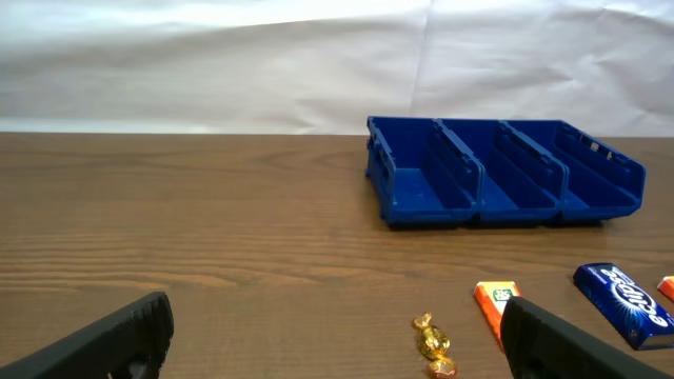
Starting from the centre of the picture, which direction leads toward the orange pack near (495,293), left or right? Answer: right
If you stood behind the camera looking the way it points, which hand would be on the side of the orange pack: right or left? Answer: right
